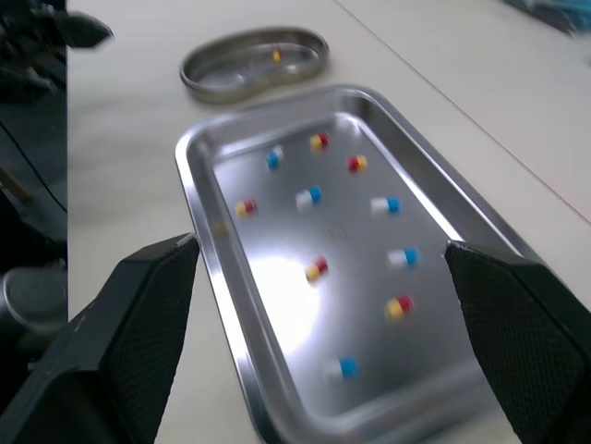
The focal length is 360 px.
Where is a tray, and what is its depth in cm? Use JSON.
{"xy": [416, 383], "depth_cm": 21.8}
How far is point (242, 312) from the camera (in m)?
0.240
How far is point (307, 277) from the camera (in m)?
0.265
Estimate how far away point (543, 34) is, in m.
0.468
